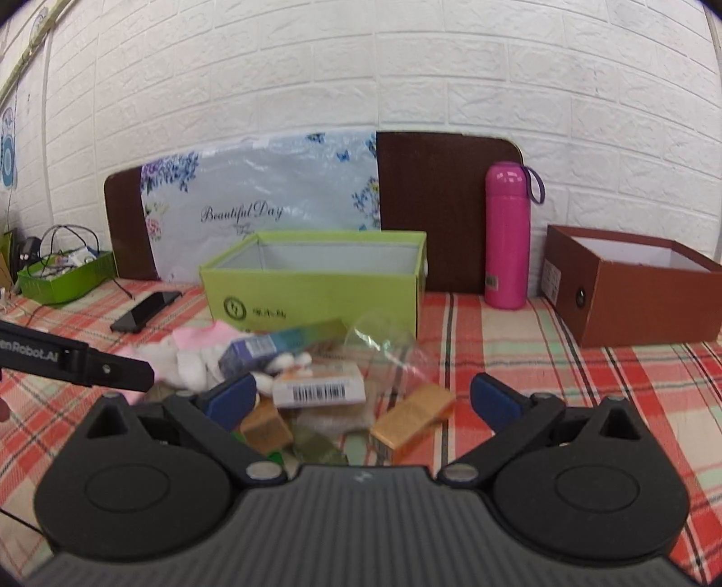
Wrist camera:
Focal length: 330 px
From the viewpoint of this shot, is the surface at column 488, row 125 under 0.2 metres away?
No

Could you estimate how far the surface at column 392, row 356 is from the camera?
Around 36 centimetres.

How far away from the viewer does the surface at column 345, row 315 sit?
It's about 38 centimetres away.

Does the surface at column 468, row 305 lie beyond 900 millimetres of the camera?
No

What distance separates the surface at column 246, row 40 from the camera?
44 centimetres or so.

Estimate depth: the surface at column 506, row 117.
Its depth is about 42 centimetres.

